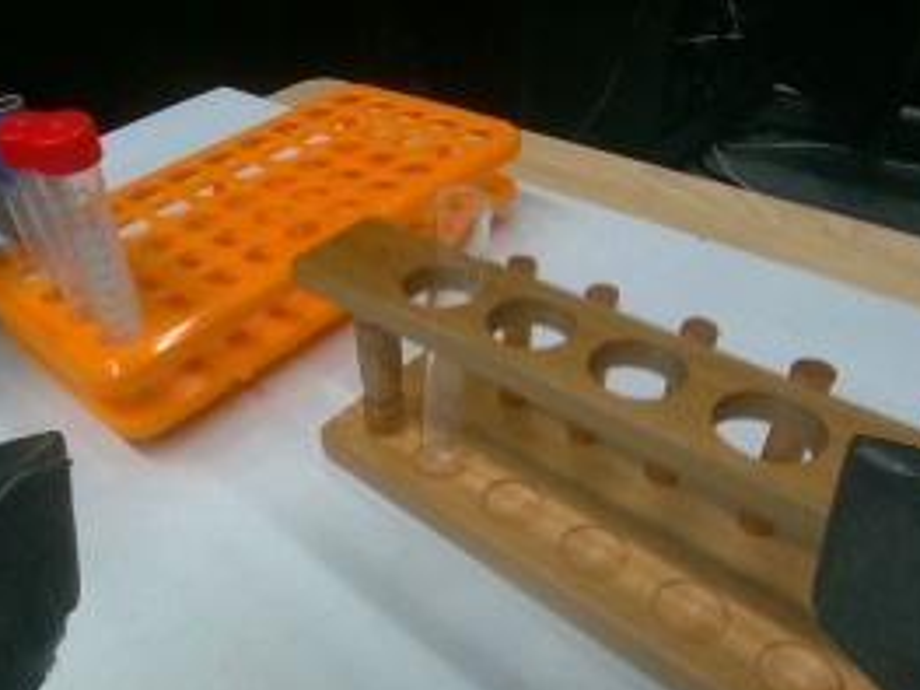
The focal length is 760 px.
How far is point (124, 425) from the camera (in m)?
0.280
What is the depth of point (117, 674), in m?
0.227
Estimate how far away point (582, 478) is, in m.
0.246
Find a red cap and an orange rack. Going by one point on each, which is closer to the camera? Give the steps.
Red cap: at (64, 131), depth: about 21.8 cm
Orange rack: at (355, 155), depth: about 36.5 cm
Compare the depths: 21.8 < 36.5
Answer: red cap
